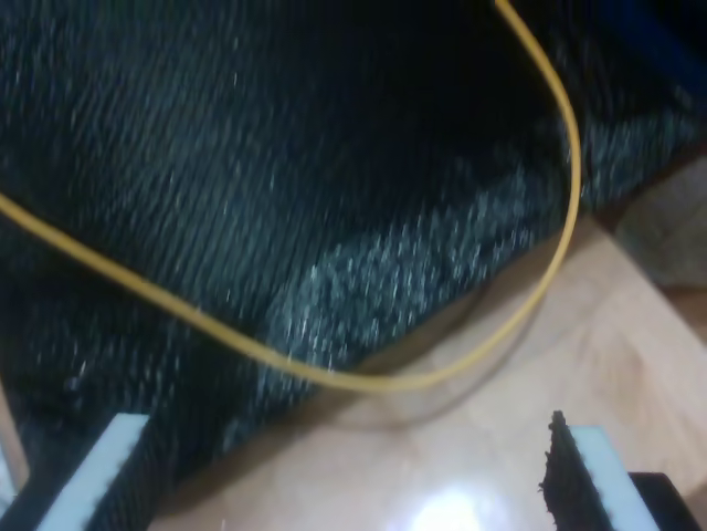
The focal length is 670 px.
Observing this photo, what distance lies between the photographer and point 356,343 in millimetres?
387

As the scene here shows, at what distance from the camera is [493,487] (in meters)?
0.405

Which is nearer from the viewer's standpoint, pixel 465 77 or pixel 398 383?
pixel 398 383

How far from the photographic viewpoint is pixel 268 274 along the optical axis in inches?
15.94

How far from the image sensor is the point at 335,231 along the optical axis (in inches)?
16.44

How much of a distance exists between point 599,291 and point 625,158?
3.67 inches

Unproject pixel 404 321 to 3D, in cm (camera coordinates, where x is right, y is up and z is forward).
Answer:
(2.5, -3.4, 39.3)

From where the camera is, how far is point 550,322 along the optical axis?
45.0 cm

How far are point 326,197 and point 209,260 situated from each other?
0.273ft

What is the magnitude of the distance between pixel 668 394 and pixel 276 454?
249mm

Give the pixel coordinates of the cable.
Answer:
(331,374)

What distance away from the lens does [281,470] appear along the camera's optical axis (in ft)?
1.356

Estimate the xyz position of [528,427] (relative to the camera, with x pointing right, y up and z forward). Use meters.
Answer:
(0.104, -0.102, 0.421)

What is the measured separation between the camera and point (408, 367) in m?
0.439

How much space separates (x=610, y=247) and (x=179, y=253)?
0.292 meters

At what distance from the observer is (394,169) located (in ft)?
1.438

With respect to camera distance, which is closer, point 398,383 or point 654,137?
point 398,383

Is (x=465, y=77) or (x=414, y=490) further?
(x=465, y=77)
